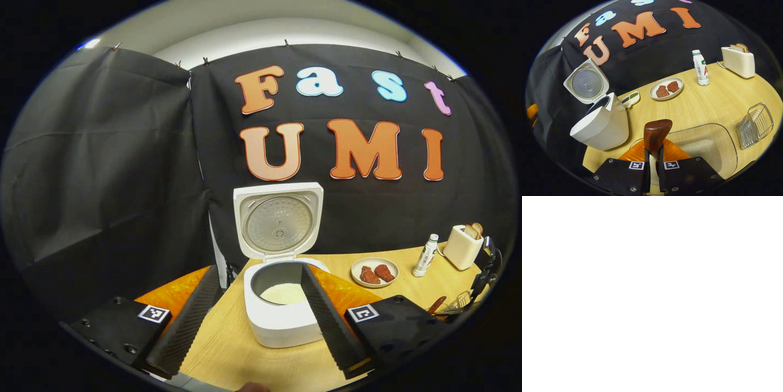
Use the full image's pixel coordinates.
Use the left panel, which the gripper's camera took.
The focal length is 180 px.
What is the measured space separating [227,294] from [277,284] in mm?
186

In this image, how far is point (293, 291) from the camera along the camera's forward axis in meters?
0.466

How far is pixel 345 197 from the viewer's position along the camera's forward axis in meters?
0.718

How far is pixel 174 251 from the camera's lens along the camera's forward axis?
0.709 m

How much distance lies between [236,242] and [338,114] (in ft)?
3.231

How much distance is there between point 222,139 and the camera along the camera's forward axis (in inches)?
35.88

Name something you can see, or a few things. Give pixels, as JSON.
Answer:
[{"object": "tabletop", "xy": [236, 349]}]

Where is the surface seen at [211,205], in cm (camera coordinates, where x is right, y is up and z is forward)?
(-29.6, -6.4, 100.3)

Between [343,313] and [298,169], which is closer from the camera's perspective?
[343,313]

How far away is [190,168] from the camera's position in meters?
0.875

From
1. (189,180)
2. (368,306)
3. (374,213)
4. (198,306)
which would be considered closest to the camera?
(368,306)

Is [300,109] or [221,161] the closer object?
[300,109]

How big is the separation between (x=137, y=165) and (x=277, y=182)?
64.2 cm

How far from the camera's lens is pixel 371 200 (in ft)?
2.192

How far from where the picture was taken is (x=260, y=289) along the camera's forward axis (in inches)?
17.39

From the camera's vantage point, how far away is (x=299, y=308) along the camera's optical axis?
26.2 cm

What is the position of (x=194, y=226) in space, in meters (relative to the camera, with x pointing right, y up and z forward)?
(-0.360, -0.187, 0.869)

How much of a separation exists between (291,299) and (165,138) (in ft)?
2.946
